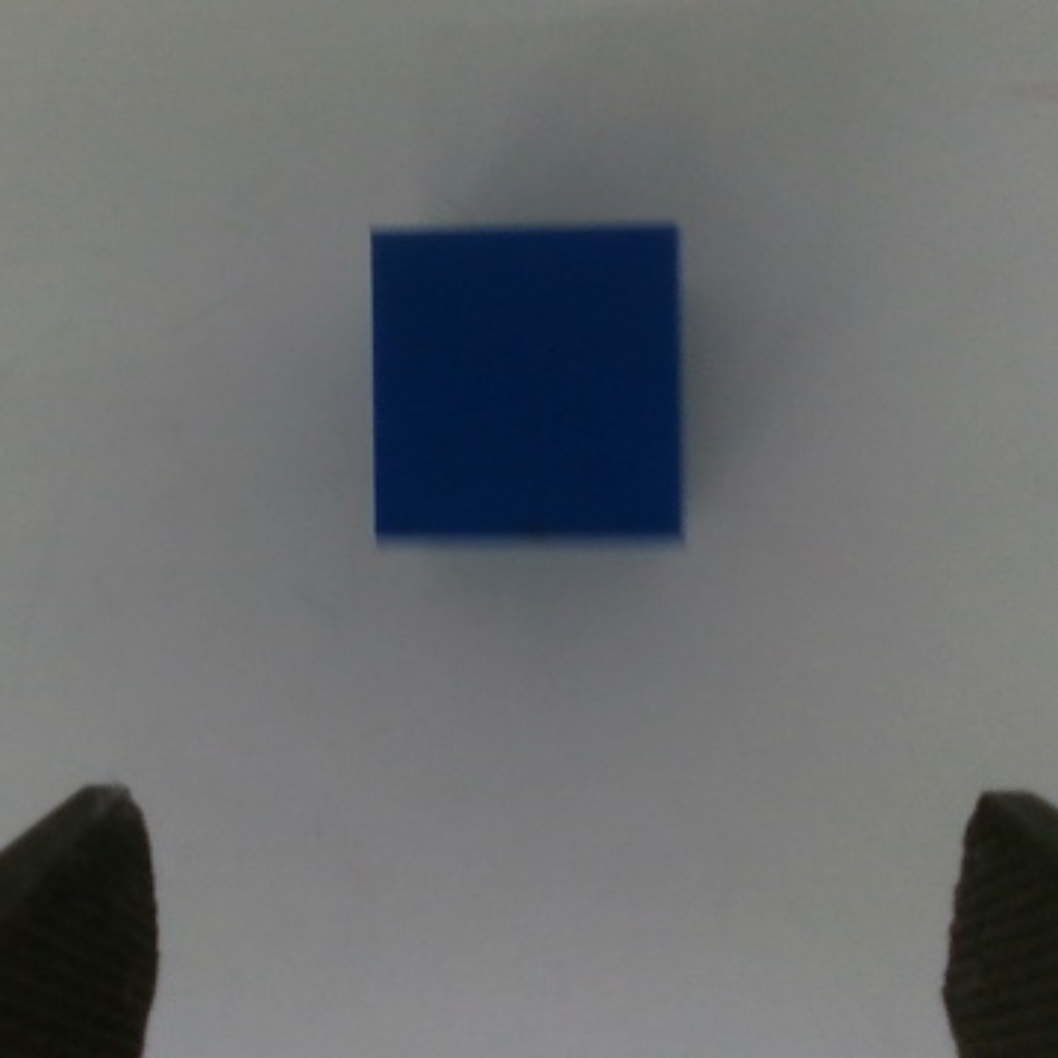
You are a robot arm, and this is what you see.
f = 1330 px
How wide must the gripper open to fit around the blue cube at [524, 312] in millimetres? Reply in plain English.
Measured across, the blue cube at [524, 312] comes to 50 mm.
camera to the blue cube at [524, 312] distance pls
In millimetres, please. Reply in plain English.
The blue cube at [524, 312] lies at roughly 218 mm from the camera.
